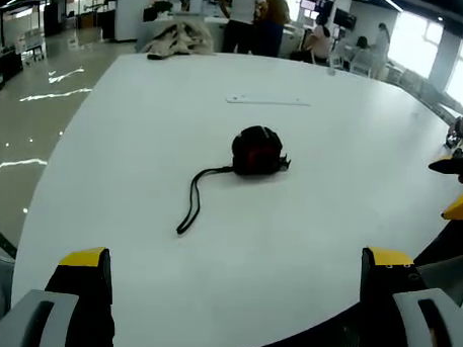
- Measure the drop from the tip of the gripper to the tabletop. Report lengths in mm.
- 168 millimeters
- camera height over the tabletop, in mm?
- 283 millimeters
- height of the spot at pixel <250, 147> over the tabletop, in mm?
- 68 millimeters
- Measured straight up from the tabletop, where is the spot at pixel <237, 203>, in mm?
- 0 millimeters
